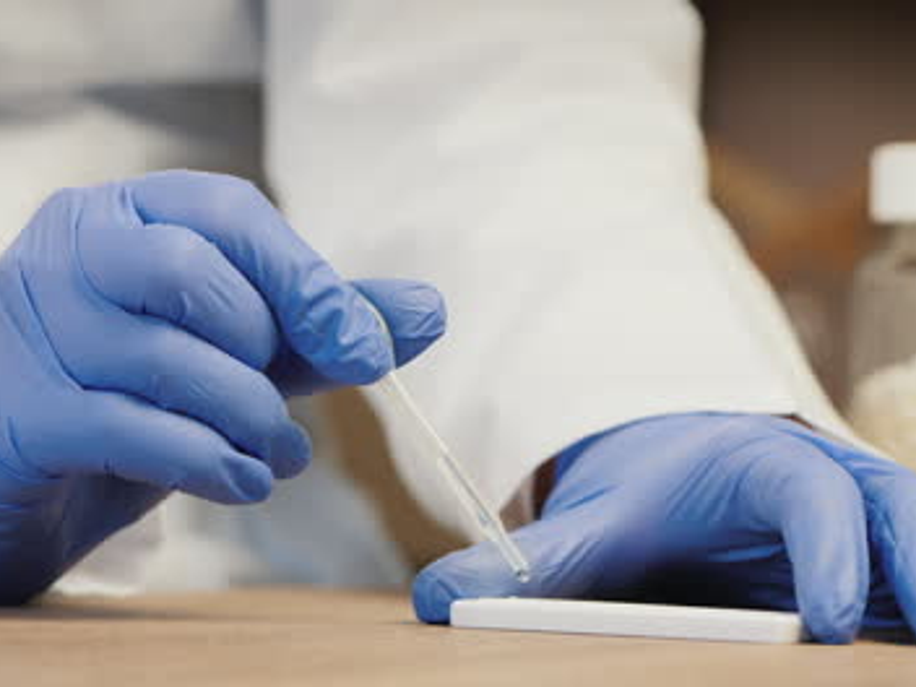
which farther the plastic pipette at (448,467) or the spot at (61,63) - the spot at (61,63)
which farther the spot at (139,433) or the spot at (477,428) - the spot at (477,428)
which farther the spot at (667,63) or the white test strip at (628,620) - the spot at (667,63)
